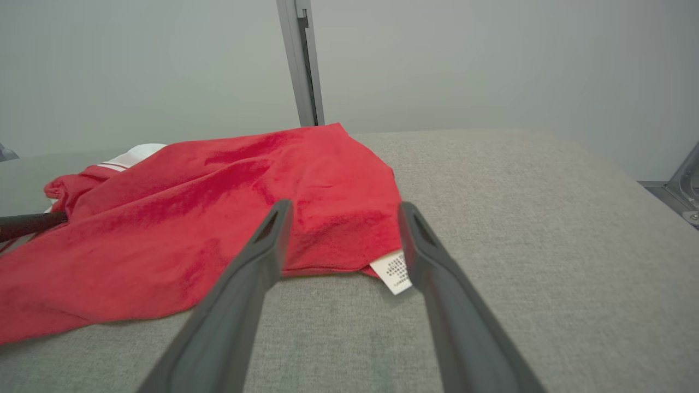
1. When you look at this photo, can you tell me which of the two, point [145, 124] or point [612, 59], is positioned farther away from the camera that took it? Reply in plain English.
Checking point [145, 124] against point [612, 59], the farther from the camera turns out to be point [145, 124].
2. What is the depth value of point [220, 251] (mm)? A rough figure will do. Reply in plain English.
The image puts point [220, 251] at a depth of 197 millimetres.
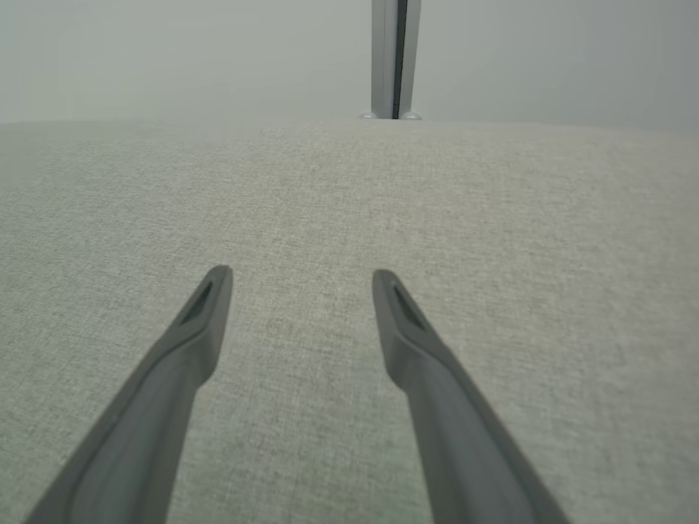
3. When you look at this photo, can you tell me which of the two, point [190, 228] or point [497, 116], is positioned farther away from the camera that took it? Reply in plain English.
Checking point [190, 228] against point [497, 116], the farther from the camera turns out to be point [497, 116].
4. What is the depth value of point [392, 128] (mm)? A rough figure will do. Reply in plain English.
The image puts point [392, 128] at a depth of 309 millimetres.
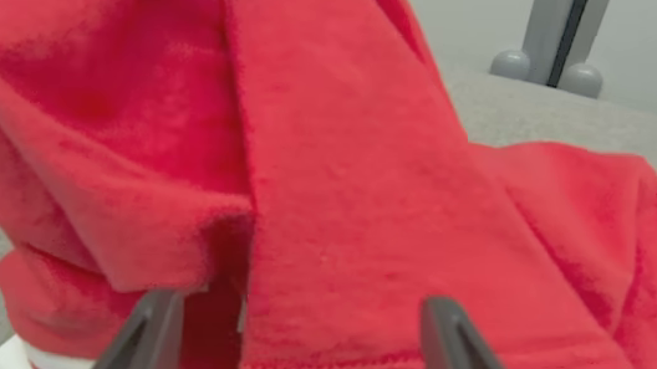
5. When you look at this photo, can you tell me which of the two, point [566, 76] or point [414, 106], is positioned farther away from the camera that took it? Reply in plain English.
Checking point [566, 76] against point [414, 106], the farther from the camera turns out to be point [566, 76].
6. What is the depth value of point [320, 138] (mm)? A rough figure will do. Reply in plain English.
The image puts point [320, 138] at a depth of 129 millimetres.
